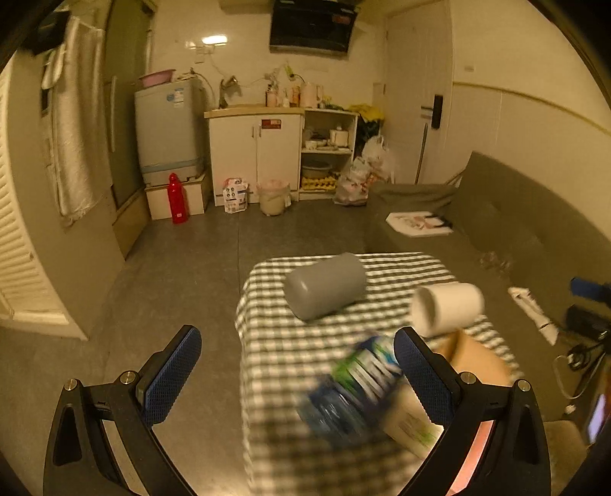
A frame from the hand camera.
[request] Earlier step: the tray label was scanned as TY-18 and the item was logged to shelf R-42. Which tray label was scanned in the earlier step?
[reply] TY-18
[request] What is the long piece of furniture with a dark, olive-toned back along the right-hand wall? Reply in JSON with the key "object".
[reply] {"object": "sofa"}
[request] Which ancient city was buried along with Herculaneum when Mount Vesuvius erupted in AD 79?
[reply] Pompeii
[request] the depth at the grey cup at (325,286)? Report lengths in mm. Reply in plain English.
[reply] Looking through the camera, the grey cup at (325,286) is about 291 mm away.
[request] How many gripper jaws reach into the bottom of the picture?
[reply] Two jaws
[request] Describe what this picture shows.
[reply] A two-jawed gripper is held over a table with a checked cloth, on which cylindrical containers and a bottle are lying, in a room with a sofa and a white cabinet.
